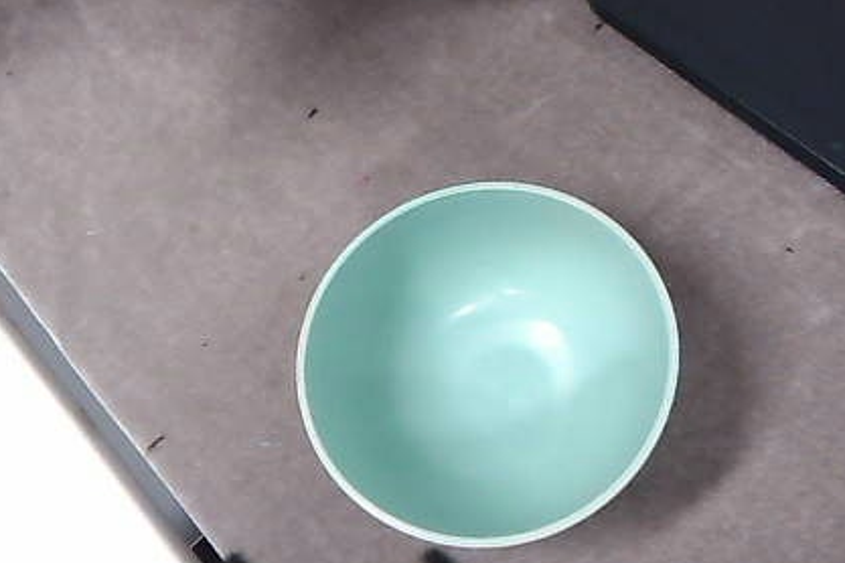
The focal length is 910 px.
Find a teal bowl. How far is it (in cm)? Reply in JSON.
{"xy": [487, 355], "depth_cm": 33.9}
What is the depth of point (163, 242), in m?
0.403
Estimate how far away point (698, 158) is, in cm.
34.1
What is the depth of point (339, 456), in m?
0.301
